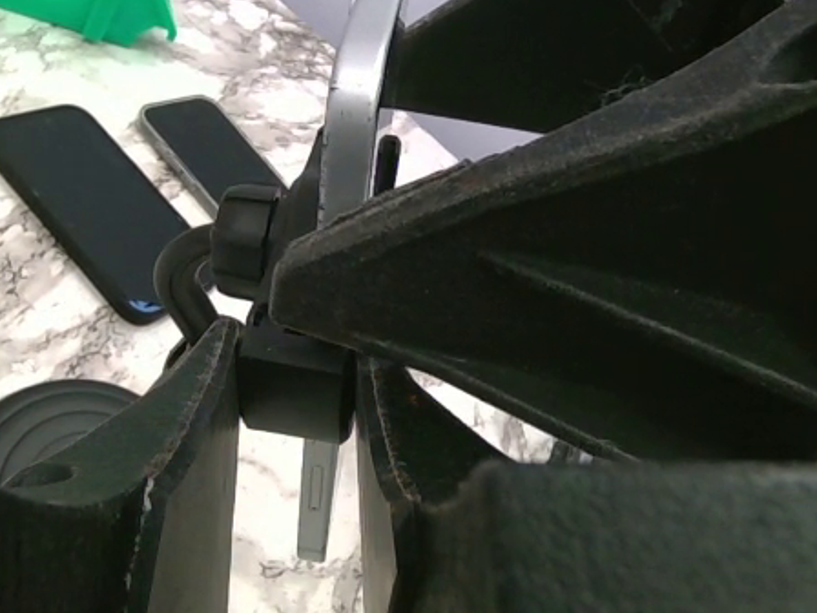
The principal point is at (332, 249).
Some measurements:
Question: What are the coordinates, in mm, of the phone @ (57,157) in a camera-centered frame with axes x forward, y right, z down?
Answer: 417, -161, -54

